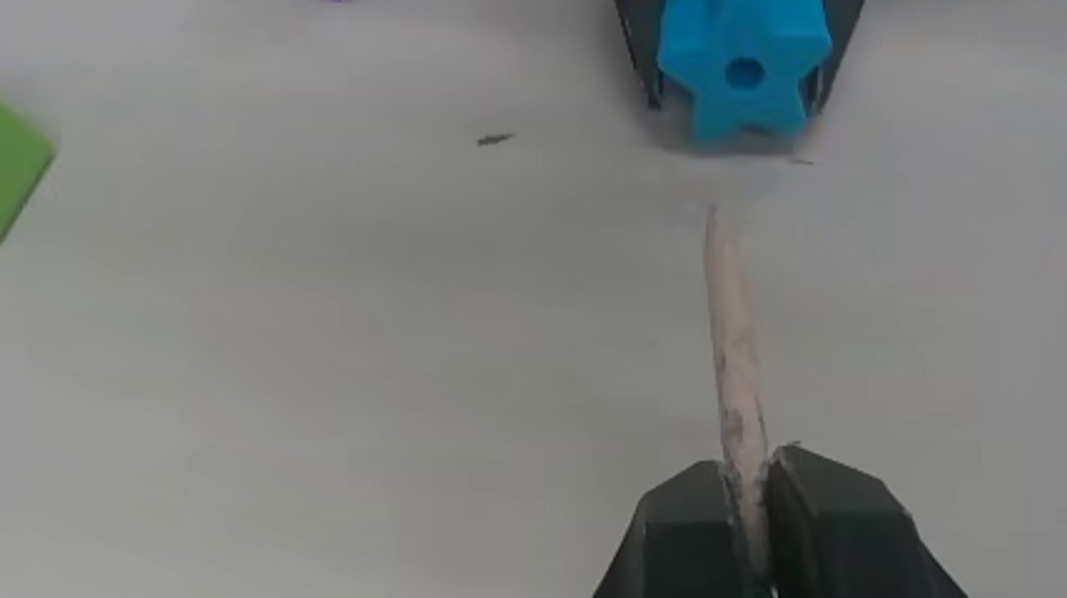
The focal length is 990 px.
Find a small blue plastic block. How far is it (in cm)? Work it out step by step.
Location: (744, 26)
Edges: (664, 13), (815, 64)
Apparent span = sqrt((815 - 664)^2 + (64 - 13)^2) = 159 px
Physical span ≈ 3.2 cm
Depth = focal length * physical span / apparent span = 990 * 3.2 / 159 = 19.9 cm
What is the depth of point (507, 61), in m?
0.220
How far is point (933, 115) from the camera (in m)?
0.208
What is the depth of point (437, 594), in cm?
14.9
